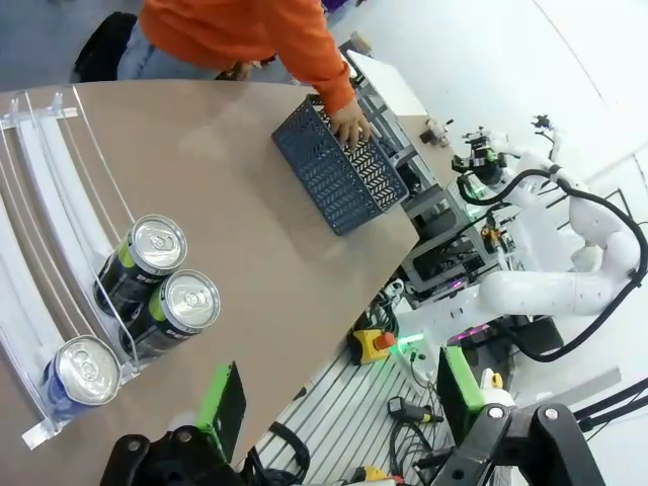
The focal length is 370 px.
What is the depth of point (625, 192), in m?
2.965
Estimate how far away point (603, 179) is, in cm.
307.6
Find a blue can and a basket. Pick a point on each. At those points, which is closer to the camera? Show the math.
Blue can: pixel (82, 377), depth ~ 20.4 cm
Basket: pixel (356, 186), depth ~ 73.1 cm
Depths: 20.4 < 73.1
Closer to the camera: blue can
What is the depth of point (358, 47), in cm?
362.7
